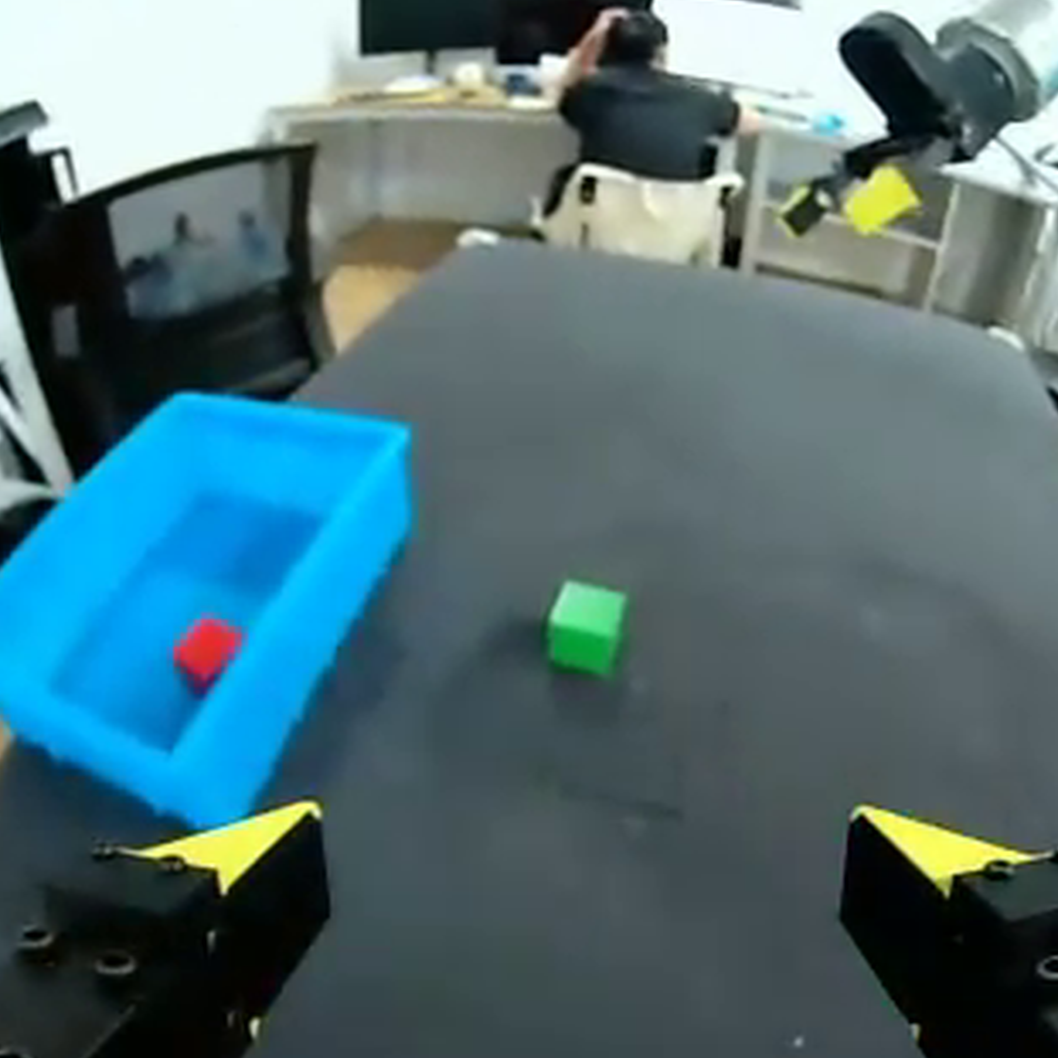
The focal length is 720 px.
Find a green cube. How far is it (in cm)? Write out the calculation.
Pixel: (590, 614)
Edges: (579, 673), (590, 585)
Size in pixels = √((590 - 579)² + (673 - 585)²) = 89 px
Physical size ≈ 4.3 cm
Distance = focal length × physical size / size in pixels = 720 × 4.3 / 89 = 34.8 cm
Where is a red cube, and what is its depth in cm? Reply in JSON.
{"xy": [202, 654], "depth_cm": 30.2}
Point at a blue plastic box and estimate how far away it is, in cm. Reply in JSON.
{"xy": [256, 518], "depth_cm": 41.6}
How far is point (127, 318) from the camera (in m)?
0.948
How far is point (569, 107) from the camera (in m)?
1.830
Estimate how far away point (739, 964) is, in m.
0.246
